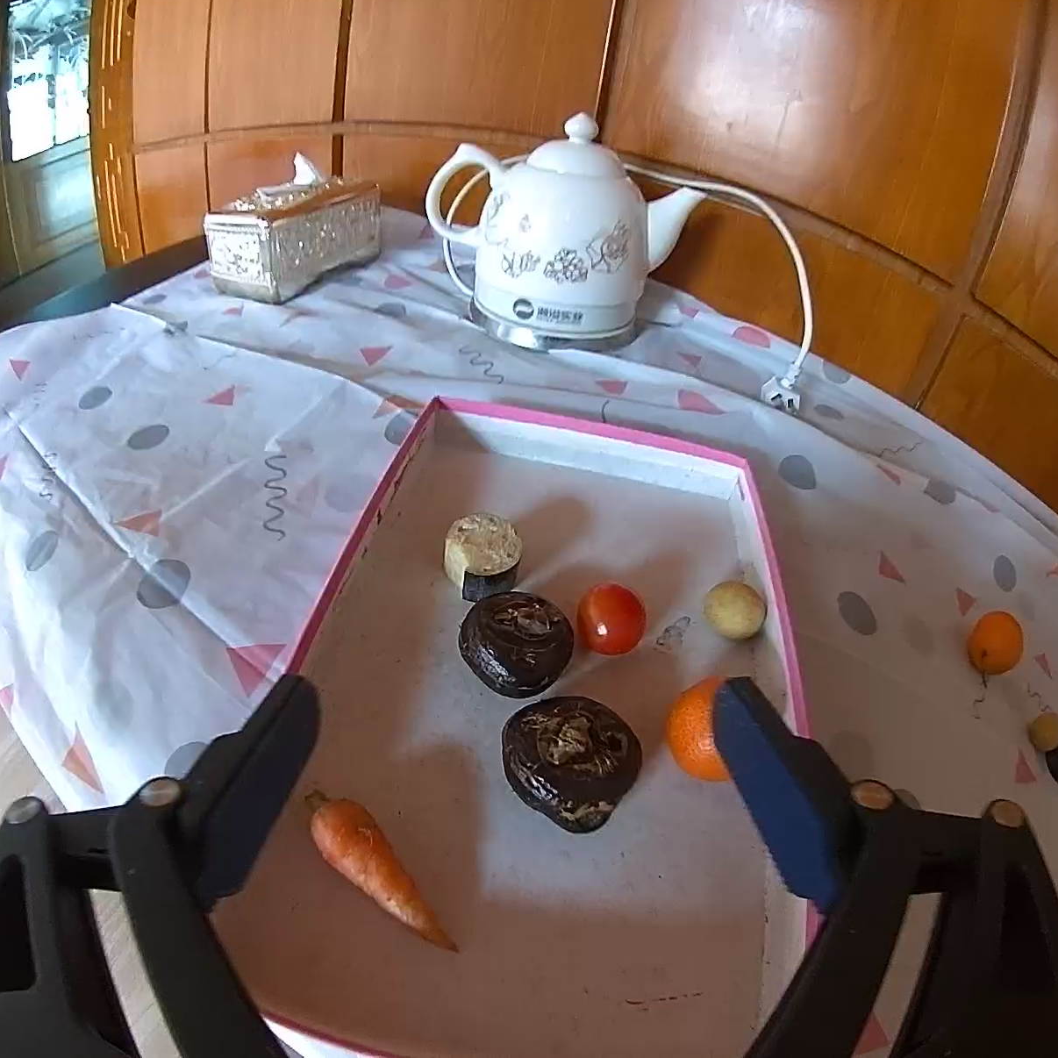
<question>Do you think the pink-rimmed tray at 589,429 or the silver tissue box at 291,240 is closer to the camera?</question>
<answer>The pink-rimmed tray</answer>
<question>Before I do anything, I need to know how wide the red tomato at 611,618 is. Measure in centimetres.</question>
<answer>About 2.8 cm</answer>
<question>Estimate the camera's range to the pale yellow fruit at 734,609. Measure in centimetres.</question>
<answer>About 22.0 cm</answer>
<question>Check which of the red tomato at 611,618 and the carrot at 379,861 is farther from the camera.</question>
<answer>The red tomato</answer>
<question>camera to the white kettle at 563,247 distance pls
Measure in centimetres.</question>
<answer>About 36.1 cm</answer>
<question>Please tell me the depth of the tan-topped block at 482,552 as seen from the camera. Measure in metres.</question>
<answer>About 0.221 m</answer>
